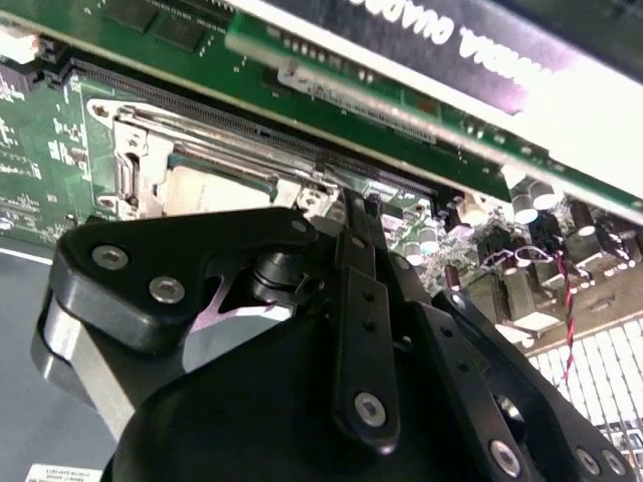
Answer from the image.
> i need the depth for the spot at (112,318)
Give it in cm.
6.7 cm
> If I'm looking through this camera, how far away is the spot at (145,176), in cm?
15.5 cm
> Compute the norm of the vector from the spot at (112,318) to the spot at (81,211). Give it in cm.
14.9 cm
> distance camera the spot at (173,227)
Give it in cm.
8.7 cm
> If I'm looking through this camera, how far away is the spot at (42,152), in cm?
15.9 cm
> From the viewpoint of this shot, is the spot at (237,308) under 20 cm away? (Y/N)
Y
